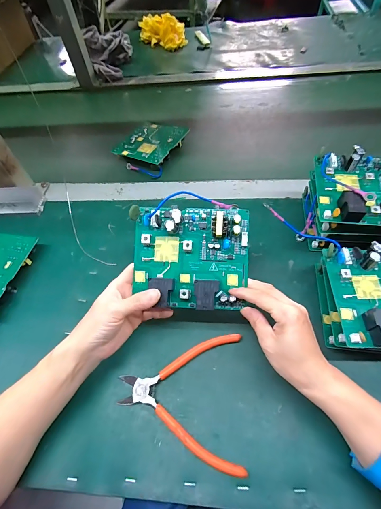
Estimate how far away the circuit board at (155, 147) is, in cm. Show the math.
Edge pixels: (112, 151), (188, 129)
Real size across the view ~ 16.6 cm
Size in pixels = sqrt((188 - 112)**2 + (151 - 129)**2) = 79 px
Focal length ~ 270 px
Depth = focal length * real size / size in pixels = 270 * 16.6 / 79 = 56.7 cm
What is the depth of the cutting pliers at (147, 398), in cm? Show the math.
Edge pixels: (230, 334), (230, 476)
Real size across the view ~ 15.6 cm
Size in pixels = 476 - 334 = 142 px
Depth = focal length * real size / size in pixels = 270 * 15.6 / 142 = 29.7 cm
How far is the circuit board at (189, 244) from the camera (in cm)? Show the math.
Edge pixels: (134, 251), (248, 251)
Real size across the view ~ 12.8 cm
Size in pixels = 248 - 134 = 114 px
Depth = focal length * real size / size in pixels = 270 * 12.8 / 114 = 30.3 cm
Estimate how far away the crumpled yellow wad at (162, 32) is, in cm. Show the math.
Edge pixels: (140, 32), (185, 32)
Real size across the view ~ 14.8 cm
Size in pixels = 185 - 140 = 45 px
Depth = focal length * real size / size in pixels = 270 * 14.8 / 45 = 88.8 cm
